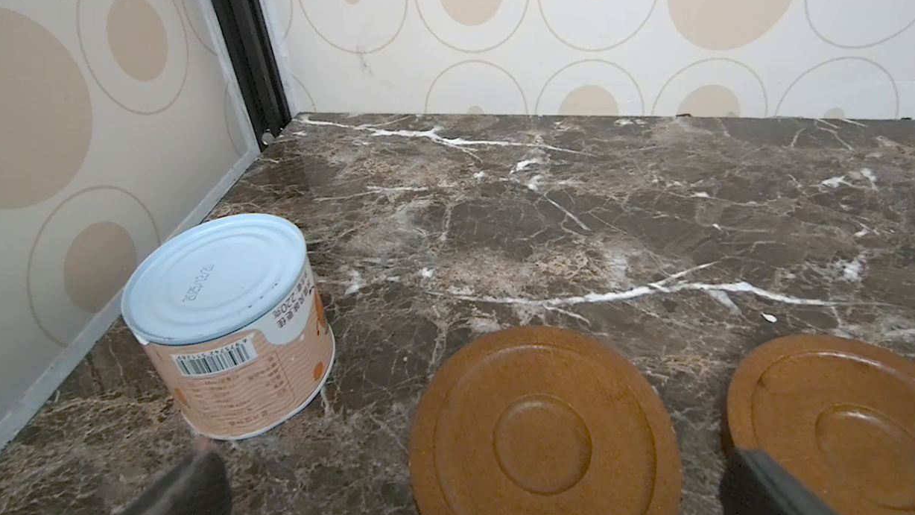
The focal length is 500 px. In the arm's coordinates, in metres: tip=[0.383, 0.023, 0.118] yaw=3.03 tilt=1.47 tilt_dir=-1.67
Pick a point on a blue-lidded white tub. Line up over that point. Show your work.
Blue-lidded white tub: pixel (223, 312)
Spot straight below the gripper: below the image
Error right in the image ≈ -0.103 m
Error up in the image ≈ 0.095 m
Image right, in the arm's axes = (cos(yaw), sin(yaw)) = (cos(3.03), sin(3.03)) = (-0.994, 0.111)
Image up, in the arm's axes = (-sin(yaw), cos(yaw)) = (-0.111, -0.994)
Move = error right · image right + error up · image up = -0.103 · (-0.994, 0.111) + 0.095 · (-0.111, -0.994) = (0.092, -0.106) m
New position = tip + move = (0.383, 0.023) + (0.092, -0.106) = (0.475, -0.083) m
Length of the move = √(0.092² + (-0.106)²) = 0.140 m
Already lined up (within 0.02 m)? 0.140 ≥ 0.02, so no
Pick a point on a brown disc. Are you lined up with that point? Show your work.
Brown disc: pixel (546, 470)
Spot straight below the gripper: below the image
Error right in the image ≈ 0.024 m
Error up in the image ≈ 0.061 m
Image right, in the arm's axes = (cos(yaw), sin(yaw)) = (cos(3.03), sin(3.03)) = (-0.994, 0.111)
Image up, in the arm's axes = (-sin(yaw), cos(yaw)) = (-0.111, -0.994)
Move = error right · image right + error up · image up = 0.024 · (-0.994, 0.111) + 0.061 · (-0.111, -0.994) = (-0.031, -0.058) m
New position = tip + move = (0.383, 0.023) + (-0.031, -0.058) = (0.352, -0.035) m
Length of the move = √((-0.031)² + (-0.058)²) = 0.066 m
Lined up (within 0.02 m)? 0.066 ≥ 0.02, so no
